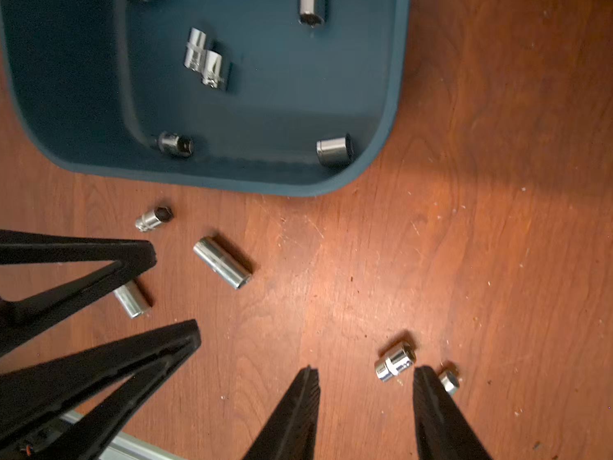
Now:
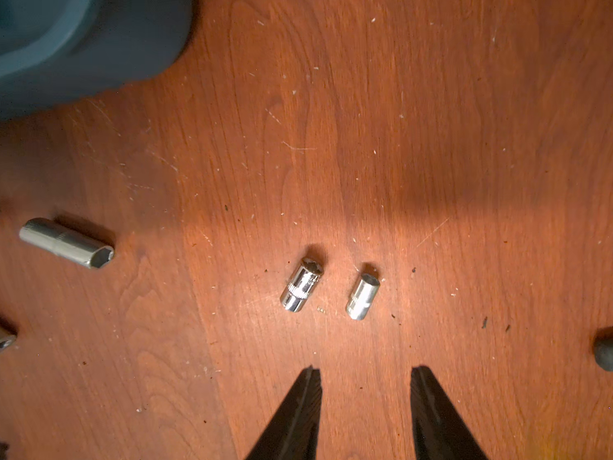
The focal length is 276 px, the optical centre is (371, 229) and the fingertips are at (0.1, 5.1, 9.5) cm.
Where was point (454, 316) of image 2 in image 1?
[511, 430]
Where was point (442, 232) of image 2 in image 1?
[524, 363]
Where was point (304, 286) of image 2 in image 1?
[400, 365]
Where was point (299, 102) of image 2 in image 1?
[440, 226]
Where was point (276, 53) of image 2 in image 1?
[435, 185]
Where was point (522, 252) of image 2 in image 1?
[588, 404]
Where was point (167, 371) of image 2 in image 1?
[256, 378]
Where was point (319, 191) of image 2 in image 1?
[432, 295]
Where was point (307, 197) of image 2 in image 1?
[420, 295]
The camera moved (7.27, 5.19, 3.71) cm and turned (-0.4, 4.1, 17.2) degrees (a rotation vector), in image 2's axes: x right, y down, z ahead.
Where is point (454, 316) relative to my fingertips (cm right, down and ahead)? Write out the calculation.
Match in image 1: (511, 430)
Lens distortion: small
Without the rotation = (511, 430) rotated by (0.4, -4.1, -17.2) degrees = (536, 374)
Parallax in x = 536 − 454 = 82 px
Pixels from centre = 536 − 371 = 165 px
Depth = (focal length × move right − pixels from centre × move ahead) ÷ parallax = (276 × 7.27 − 165 × 3.71) ÷ 82 = (2006.52 − 612.15) ÷ 82 = 1394.37 ÷ 82 = 17.0 cm
Right of the camera ≈ 5.2 cm
Down from the camera ≈ 5.0 cm
From the fingertips = (right, down, depth) − fingertips = (5.2, 5.0, 17.0) − (0.1, 5.1, 9.5) = (5.1, -0.1, 7.5) cm
Between the fingers? no
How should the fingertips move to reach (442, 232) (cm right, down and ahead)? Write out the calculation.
Match in image 1: (524, 363)
Lens distortion: small
Without the rotation = (524, 363) rotated by (0.4, -4.1, -17.2) degrees = (530, 309)
Parallax in x = 530 − 442 = 88 px
Pixels from centre = 530 − 371 = 159 px
Depth = (focal length × move right − pixels from centre × move ahead) ÷ parallax = (276 × 7.27 − 159 × 3.71) ÷ 88 = (2006.52 − 589.89) ÷ 88 = 1416.63 ÷ 88 = 16.1 cm
Right of the camera = (x − centre x) × depth ÷ focal length = (442 − 371) × 16.1 ÷ 276 = 4.1 cm
Down from the camera = (y − centre y) × depth ÷ focal length = (232 − 229) × 16.1 ÷ 276 = 0.2 cm
From the fingertips = (right, down, depth) − fingertips = (4.1, 0.2, 16.1) − (0.1, 5.1, 9.5) = (4.0, -4.9, 6.6) cm
Between the fingers? no
